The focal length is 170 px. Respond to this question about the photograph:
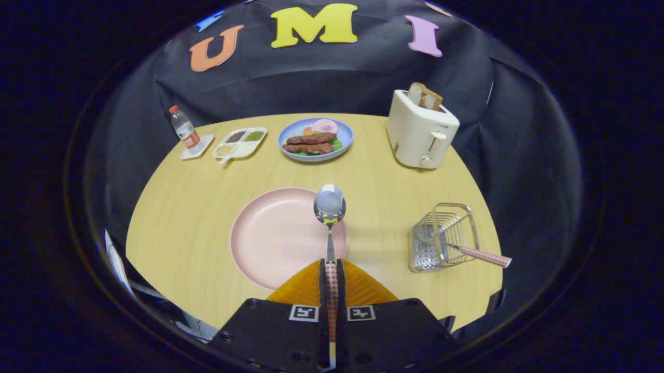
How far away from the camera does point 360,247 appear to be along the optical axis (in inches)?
10.18

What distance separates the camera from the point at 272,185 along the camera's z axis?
343 millimetres

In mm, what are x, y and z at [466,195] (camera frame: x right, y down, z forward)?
(337, 16, 336)

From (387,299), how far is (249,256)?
0.238 m

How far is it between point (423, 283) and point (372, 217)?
172 millimetres

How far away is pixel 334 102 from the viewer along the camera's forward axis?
0.602m

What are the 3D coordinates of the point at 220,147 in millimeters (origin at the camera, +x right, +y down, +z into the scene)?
(-356, -147, 406)

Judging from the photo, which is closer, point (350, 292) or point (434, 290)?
point (350, 292)

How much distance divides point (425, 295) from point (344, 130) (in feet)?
1.608

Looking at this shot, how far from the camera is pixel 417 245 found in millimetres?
232

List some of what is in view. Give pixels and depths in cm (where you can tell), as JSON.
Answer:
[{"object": "silver wire cutlery holder", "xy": [440, 238]}, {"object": "cream toaster", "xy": [420, 132], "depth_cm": 29.4}, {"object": "empty round pink plate", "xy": [275, 235], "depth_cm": 26.2}, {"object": "red cap", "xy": [174, 109]}, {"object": "matching checked handle", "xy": [482, 256]}, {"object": "pale wooden table", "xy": [181, 217]}]

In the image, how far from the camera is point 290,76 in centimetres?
49.0

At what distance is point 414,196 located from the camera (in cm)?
33.5

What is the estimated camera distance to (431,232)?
0.216 m

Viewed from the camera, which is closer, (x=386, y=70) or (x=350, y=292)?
(x=350, y=292)

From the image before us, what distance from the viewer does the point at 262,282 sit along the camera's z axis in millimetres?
196

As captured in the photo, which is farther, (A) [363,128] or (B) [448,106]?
(B) [448,106]

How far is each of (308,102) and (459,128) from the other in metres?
0.749
